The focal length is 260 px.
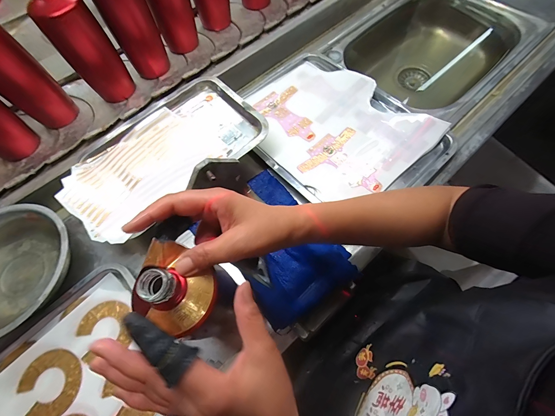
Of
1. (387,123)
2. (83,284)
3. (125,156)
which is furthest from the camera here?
(387,123)

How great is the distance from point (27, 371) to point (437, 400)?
1.653 ft

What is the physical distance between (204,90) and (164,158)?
6.42 inches

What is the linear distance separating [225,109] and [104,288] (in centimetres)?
36.4

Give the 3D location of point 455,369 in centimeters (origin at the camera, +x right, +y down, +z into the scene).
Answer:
(14.3, 12.9, 20.7)

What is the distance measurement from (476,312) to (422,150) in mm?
330

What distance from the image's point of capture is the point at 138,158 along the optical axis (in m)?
0.450

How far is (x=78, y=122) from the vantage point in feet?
1.716

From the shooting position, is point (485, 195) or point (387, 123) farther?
point (387, 123)

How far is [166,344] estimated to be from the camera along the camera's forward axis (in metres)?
0.184

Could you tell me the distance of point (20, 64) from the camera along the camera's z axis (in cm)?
43.4

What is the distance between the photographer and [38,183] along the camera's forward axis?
1.516 feet

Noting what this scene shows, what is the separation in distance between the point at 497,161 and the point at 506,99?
0.668 m

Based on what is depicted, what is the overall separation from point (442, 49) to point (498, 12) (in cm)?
13.3

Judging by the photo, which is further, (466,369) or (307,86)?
(307,86)

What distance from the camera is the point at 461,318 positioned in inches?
9.24

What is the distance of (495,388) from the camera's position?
173 millimetres

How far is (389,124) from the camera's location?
1.666 ft

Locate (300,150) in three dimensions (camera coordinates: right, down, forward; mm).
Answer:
(44, -110, 490)

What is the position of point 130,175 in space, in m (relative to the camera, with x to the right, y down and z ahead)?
(-0.246, -0.055, 0.431)

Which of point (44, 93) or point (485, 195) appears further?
point (44, 93)

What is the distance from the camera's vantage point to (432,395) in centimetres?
20.8

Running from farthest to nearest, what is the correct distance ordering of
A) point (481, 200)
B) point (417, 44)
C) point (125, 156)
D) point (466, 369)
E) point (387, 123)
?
1. point (417, 44)
2. point (387, 123)
3. point (125, 156)
4. point (481, 200)
5. point (466, 369)
